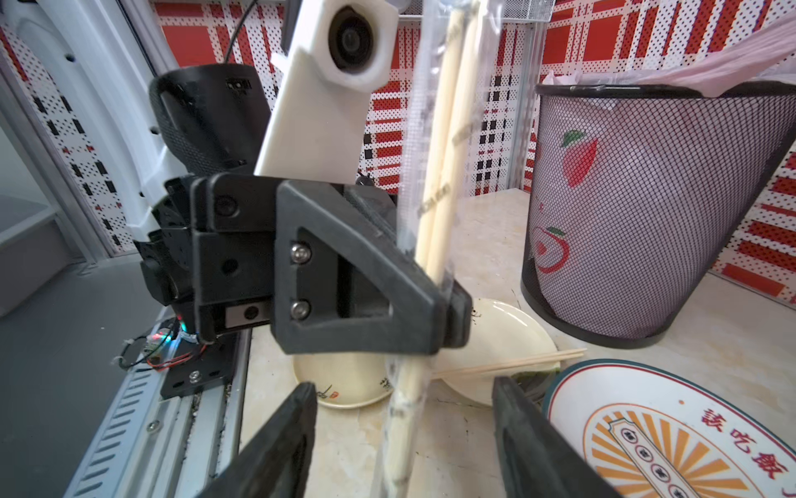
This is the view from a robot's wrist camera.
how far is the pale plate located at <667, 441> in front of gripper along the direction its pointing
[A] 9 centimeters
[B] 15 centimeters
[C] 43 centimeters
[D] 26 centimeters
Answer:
A
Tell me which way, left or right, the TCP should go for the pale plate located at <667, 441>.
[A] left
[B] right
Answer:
B
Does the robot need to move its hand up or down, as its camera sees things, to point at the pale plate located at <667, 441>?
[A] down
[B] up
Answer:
A
